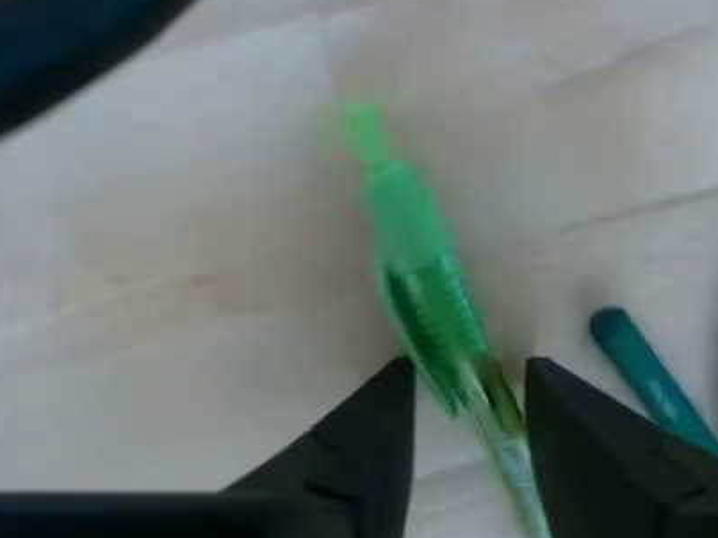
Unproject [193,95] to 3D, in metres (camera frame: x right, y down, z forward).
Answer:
(-0.024, -0.026, 0.089)

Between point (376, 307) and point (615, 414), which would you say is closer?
point (615, 414)

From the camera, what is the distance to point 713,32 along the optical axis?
8.8cm

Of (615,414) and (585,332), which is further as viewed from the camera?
(585,332)

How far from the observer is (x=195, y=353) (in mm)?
103

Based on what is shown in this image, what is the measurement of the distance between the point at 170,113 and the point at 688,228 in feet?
0.29

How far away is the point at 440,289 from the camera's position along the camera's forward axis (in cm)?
9.4

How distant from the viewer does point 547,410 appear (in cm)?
8.7

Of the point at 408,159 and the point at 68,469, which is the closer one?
the point at 408,159

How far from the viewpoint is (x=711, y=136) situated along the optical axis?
0.09 meters

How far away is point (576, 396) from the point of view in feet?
0.27

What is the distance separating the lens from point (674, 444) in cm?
6.6

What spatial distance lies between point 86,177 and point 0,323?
0.03 m

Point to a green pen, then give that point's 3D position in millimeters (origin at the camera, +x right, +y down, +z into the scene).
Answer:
(426, 300), at (11, 5, 95)

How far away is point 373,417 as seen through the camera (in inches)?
3.09

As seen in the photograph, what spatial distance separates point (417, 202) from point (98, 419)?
6.9 cm

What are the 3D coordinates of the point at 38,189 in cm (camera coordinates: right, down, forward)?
(-4.9, -1.2, 9.5)

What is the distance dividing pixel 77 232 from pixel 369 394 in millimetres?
54
